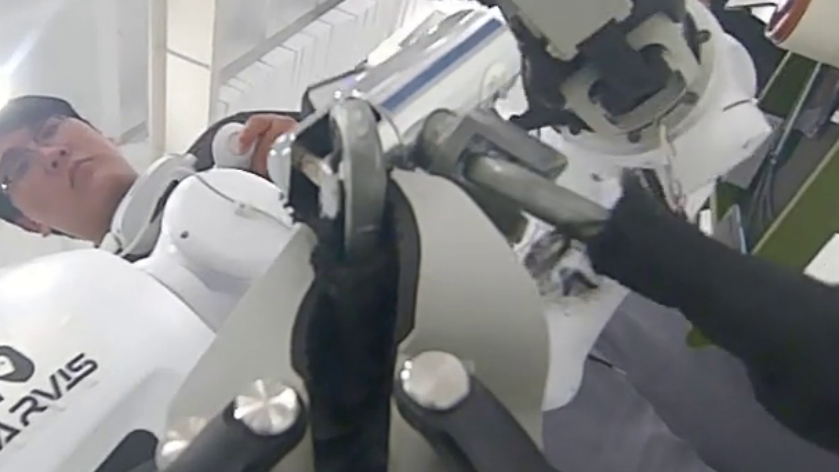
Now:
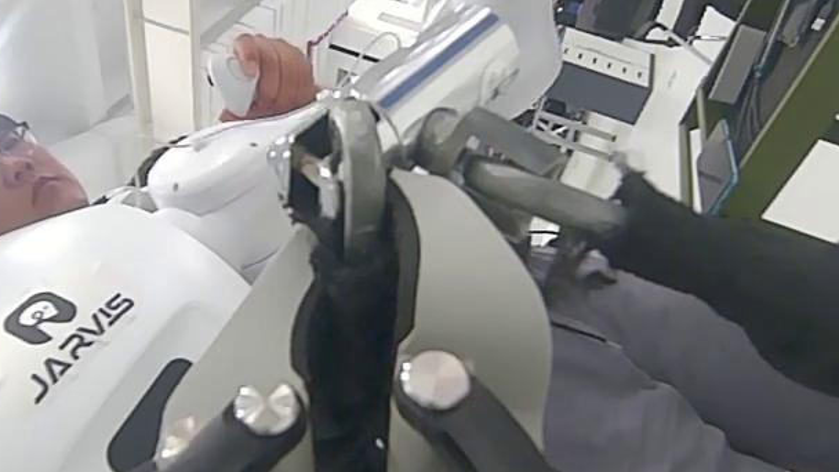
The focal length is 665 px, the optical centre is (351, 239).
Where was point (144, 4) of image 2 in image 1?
[168, 36]
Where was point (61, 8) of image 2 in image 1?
[86, 34]
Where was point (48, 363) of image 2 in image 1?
out of view
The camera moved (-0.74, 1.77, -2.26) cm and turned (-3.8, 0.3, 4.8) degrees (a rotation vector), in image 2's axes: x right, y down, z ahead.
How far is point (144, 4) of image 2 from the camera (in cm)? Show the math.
Same point in image 1: (168, 36)
Lens distortion: small
Without the rotation = (168, 36) rotated by (3.8, -0.3, -4.8) degrees = (142, 3)
Disparity in x = 142 − 144 = -2 px, too small to triangulate
Depth ≈ 493.2 cm
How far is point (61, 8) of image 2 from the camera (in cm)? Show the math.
Same point in image 1: (86, 34)
Lens distortion: small
Without the rotation = (86, 34) rotated by (3.8, -0.3, -4.8) degrees = (58, 8)
Disparity in x = 58 − 61 = -3 px, too small to triangulate
Depth ≈ 443.8 cm
